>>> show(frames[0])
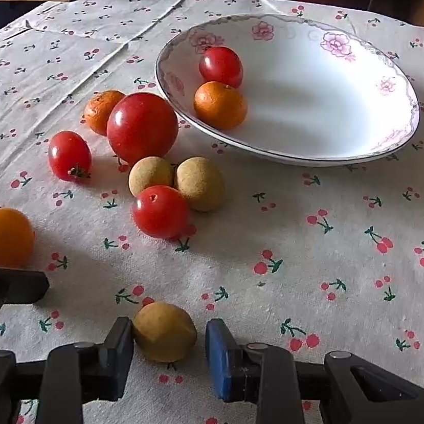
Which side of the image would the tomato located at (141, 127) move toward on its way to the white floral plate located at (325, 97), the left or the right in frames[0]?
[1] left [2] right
[2] right
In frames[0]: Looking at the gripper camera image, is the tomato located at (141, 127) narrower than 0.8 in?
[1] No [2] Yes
[1] No
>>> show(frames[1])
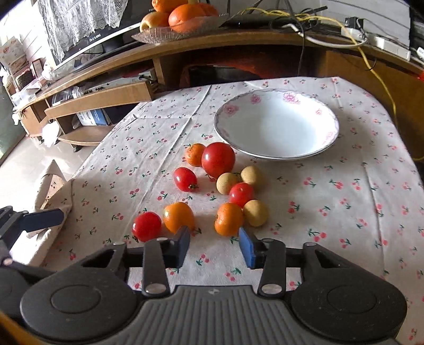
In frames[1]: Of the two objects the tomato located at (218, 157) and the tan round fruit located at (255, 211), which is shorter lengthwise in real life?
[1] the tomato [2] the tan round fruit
[2] the tan round fruit
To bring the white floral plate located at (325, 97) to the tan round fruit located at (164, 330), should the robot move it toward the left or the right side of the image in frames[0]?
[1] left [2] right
[1] left
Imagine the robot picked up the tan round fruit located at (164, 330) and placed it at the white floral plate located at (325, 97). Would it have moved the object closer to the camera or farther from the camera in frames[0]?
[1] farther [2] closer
[1] farther
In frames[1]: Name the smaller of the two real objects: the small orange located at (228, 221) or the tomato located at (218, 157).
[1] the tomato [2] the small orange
[2] the small orange
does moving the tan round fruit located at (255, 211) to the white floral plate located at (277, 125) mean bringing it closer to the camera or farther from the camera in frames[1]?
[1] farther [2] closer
[1] farther
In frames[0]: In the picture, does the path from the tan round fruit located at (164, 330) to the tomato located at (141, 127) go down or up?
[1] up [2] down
[1] up
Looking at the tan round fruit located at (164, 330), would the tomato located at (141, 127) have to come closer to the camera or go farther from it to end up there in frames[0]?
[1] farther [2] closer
[2] closer
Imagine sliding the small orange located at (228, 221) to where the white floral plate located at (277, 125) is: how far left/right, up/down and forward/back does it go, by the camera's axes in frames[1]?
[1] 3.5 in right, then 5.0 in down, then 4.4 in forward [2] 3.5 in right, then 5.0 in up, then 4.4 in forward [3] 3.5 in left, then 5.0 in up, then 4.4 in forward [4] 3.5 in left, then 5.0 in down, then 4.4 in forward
[2] 3.5 in right, then 5.0 in up, then 4.4 in forward
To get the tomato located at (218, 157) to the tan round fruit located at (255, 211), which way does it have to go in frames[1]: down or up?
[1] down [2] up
[1] down
